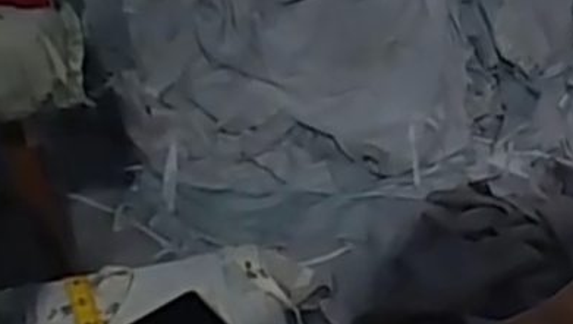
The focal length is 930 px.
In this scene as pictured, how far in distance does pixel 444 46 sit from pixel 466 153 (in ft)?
0.86

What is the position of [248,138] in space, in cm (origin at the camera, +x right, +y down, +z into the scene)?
(-6.3, -4.0, 162.9)

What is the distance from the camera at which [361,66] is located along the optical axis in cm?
169.6

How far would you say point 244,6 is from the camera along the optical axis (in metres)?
1.75

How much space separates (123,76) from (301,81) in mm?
338

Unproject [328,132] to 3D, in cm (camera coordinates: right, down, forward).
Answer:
(7.5, -5.1, 163.6)

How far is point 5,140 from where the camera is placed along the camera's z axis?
1218mm

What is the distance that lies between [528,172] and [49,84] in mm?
864

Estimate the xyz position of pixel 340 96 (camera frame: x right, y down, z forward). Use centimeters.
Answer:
(9.6, -11.7, 165.3)

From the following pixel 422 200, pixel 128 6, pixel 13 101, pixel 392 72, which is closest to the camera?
pixel 13 101

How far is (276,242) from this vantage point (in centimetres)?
150.6

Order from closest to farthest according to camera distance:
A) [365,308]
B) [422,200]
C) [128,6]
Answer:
[365,308] → [422,200] → [128,6]

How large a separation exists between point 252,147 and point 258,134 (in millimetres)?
26

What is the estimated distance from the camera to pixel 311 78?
5.496ft

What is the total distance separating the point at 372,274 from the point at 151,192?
1.478 ft

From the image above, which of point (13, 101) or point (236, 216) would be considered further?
point (236, 216)

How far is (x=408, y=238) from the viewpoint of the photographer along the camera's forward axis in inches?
55.07

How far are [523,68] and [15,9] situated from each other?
98.7 cm

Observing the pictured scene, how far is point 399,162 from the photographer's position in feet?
5.24

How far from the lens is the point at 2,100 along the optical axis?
3.691ft

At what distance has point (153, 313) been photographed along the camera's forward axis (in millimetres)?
779

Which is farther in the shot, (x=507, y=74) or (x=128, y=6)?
(x=128, y=6)

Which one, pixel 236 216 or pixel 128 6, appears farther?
pixel 128 6
